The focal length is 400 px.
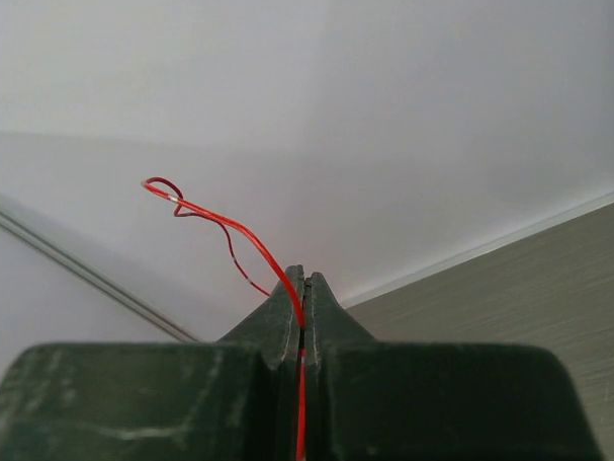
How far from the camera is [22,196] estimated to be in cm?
85.6

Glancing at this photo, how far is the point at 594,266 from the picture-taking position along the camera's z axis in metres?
0.649

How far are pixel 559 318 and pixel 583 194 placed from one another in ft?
0.848

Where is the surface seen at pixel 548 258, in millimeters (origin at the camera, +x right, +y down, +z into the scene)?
(439, 51, 710)

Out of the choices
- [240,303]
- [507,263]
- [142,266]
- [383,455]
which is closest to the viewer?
[383,455]

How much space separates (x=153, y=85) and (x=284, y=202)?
31.7 cm

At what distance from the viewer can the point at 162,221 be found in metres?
0.872

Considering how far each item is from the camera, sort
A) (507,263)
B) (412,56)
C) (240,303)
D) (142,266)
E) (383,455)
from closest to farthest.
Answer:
(383,455), (412,56), (507,263), (142,266), (240,303)

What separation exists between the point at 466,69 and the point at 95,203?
2.519 ft

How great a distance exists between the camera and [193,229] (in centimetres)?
88.0

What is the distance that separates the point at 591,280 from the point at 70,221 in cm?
104.1

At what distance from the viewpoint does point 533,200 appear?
75.2cm

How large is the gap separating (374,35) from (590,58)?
0.322 m

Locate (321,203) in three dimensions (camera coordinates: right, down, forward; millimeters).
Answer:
(29, -55, 802)

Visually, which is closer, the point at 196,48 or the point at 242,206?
the point at 196,48

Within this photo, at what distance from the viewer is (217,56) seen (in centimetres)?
62.5

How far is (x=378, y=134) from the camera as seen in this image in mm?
692

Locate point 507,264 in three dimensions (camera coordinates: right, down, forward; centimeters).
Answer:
(38.6, 6.6, 75.6)

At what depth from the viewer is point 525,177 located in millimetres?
722

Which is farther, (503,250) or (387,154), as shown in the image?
(503,250)

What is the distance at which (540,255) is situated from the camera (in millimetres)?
724

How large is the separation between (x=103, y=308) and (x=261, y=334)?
104.9 centimetres

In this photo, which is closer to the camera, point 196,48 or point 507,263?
point 196,48
